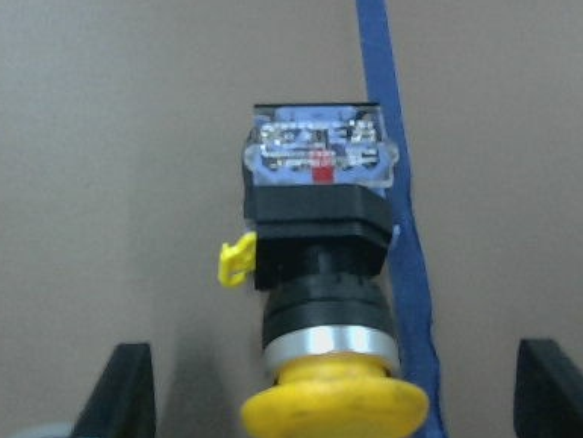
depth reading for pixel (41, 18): 22.1 centimetres
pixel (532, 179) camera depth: 20.3 centimetres
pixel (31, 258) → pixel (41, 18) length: 8.4 centimetres
